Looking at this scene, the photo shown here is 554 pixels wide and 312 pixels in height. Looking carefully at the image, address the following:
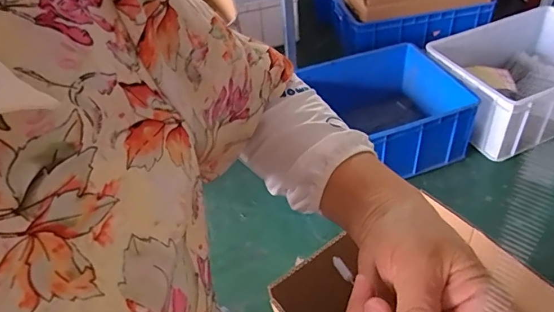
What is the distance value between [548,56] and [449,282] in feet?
5.532

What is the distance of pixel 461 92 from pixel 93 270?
4.432ft

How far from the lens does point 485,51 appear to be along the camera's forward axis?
159.3 centimetres

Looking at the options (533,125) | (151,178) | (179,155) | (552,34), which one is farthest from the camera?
(552,34)

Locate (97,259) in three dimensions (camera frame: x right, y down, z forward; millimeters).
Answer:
(-70, 40, 180)

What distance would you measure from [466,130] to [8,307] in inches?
53.46

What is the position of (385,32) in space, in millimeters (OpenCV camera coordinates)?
(434, -492, 1684)

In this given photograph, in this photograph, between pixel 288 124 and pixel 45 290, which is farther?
pixel 288 124

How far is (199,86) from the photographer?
0.285 m

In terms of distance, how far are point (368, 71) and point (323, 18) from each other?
504 mm

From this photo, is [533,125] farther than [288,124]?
Yes

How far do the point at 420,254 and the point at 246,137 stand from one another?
0.169m

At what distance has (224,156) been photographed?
349 mm

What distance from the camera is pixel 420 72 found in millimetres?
1486

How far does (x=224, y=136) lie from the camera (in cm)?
32.6

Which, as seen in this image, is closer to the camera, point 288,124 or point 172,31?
point 172,31

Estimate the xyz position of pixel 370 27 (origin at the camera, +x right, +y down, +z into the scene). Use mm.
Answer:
(363, -493, 1628)

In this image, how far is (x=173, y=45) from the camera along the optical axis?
254mm

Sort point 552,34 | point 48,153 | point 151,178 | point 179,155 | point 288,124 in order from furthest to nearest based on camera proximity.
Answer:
point 552,34 → point 288,124 → point 179,155 → point 151,178 → point 48,153

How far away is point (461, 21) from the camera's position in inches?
66.15

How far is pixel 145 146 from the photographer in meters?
0.218

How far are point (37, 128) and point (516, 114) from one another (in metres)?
1.346

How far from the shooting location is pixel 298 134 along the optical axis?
1.061 feet
